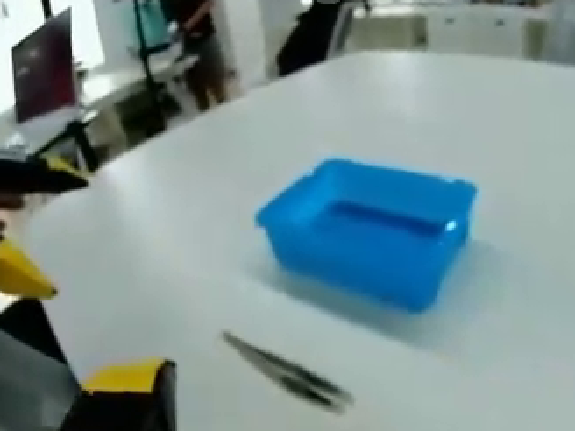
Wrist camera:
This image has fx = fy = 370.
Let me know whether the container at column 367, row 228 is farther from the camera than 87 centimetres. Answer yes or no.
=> No
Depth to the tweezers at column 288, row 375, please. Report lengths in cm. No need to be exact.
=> 26 centimetres
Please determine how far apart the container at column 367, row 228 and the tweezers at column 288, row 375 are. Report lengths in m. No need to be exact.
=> 0.18 metres
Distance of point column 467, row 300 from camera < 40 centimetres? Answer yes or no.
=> Yes
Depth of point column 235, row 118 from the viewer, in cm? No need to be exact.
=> 80 centimetres
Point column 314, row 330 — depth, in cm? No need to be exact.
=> 29 centimetres
